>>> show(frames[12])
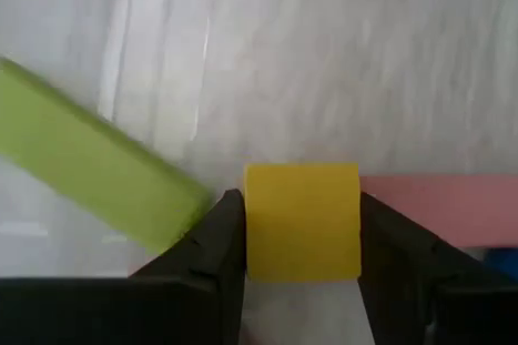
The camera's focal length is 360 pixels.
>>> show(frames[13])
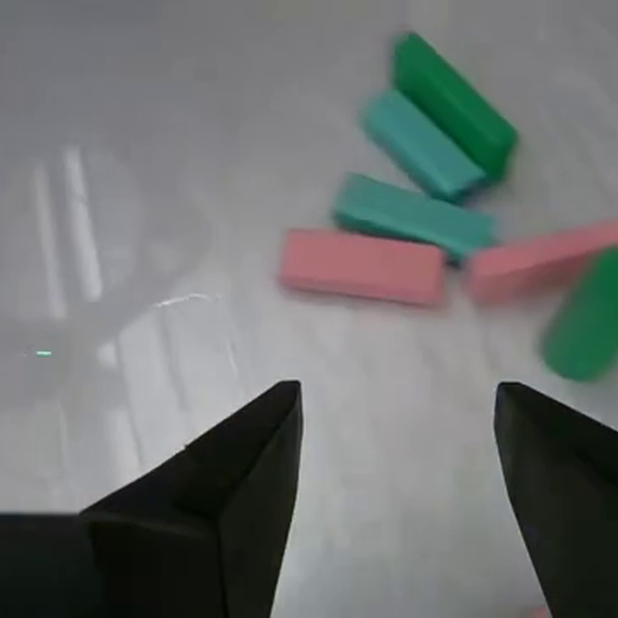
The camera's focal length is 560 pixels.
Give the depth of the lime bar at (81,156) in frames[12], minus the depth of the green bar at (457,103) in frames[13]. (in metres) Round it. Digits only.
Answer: -0.16
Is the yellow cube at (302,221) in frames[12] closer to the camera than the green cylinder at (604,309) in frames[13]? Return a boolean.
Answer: True
